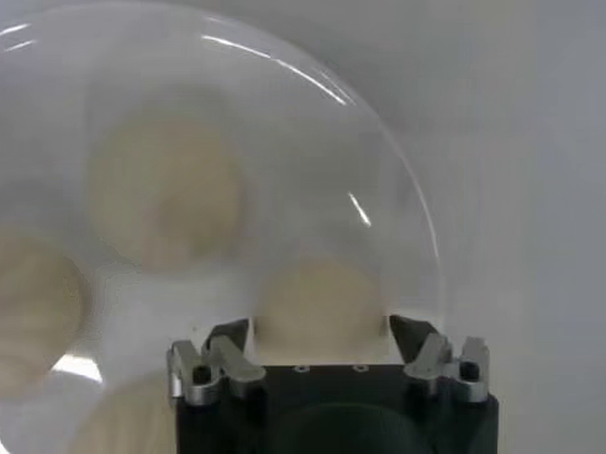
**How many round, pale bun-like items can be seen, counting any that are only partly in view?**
There are four of them in view.

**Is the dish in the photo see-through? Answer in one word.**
Yes

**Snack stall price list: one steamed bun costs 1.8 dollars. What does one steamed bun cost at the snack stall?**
1.8 dollars

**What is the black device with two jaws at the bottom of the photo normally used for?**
It is a gripper, used for grasping and picking up objects.

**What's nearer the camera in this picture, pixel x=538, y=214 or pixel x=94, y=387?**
Pixel x=94, y=387.

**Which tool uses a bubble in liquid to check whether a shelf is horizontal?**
A spirit level

